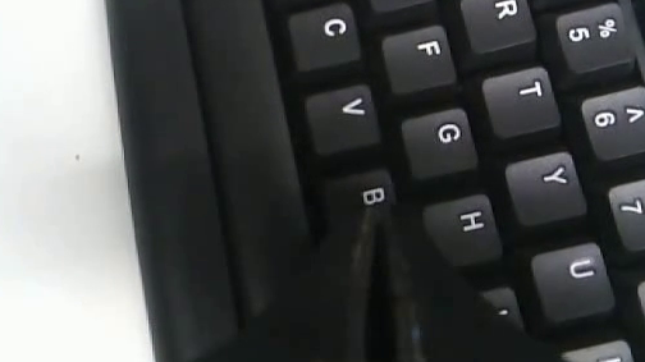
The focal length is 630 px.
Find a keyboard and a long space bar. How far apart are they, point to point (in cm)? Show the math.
Keyboard: at (494, 30), depth ≈ 13.8 cm
Long space bar: at (250, 140), depth ≈ 13.6 cm
Difference in the image plane ≈ 5.8 cm
Depth difference = 13.8 - 13.6 = 0.2 cm
Total distance = √(difference in the image plane² + depth difference²) = √(5.8² + 0.2²) = 5.8 cm
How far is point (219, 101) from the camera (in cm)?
13.9
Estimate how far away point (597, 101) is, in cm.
13.4
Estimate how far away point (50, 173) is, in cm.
15.4
